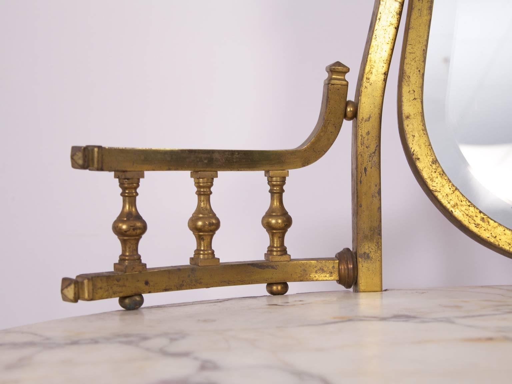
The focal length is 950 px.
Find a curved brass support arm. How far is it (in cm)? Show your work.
Pixel: (233, 155)
Edges: (71, 166), (341, 123)
Size in the image = √((341 − 71)² + (166 − 123)²) = 273 px
Real size ≈ 14.0 cm
Depth = focal length × real size / size in the image = 950 × 14.0 / 273 = 48.7 cm
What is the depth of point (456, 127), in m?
0.523
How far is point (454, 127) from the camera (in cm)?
52.3
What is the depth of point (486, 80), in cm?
53.5
